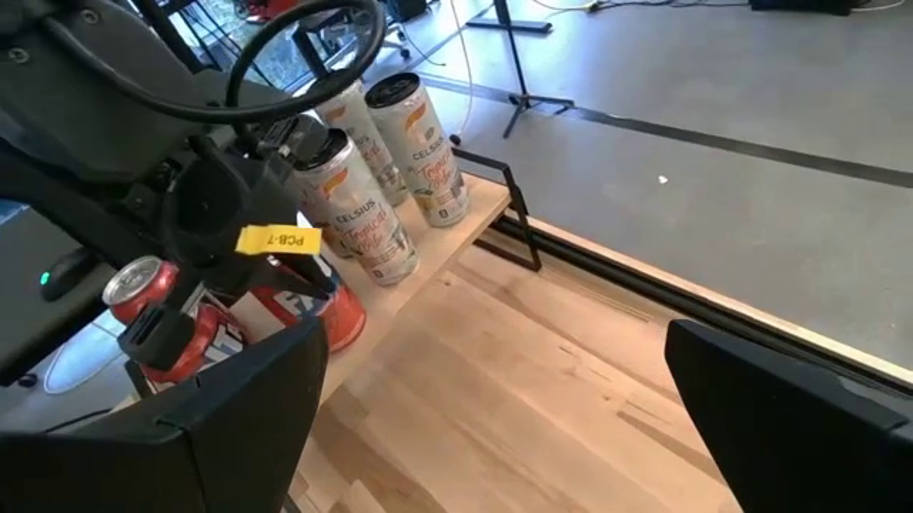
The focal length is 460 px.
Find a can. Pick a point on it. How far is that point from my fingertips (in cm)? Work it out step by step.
Where the fingertips would meet: pixel (509, 336), depth ≈ 10.9 cm
Can: pixel (401, 107), depth ≈ 40.6 cm
Forward = object depth - fingertip depth = 40.6 - 10.9 = 29.7 cm
Right of the fingertips ≈ -6.6 cm
Down from the fingertips ≈ -15.0 cm
Straight-line distance = √(forward² + right² + down²) = √(29.7² + (-6.6)² + (-15.0)²) = 33.9 cm
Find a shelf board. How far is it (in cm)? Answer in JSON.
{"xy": [438, 242], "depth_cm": 49.6}
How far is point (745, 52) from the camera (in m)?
2.215
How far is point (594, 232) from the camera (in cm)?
178.1
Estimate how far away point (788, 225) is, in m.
1.530
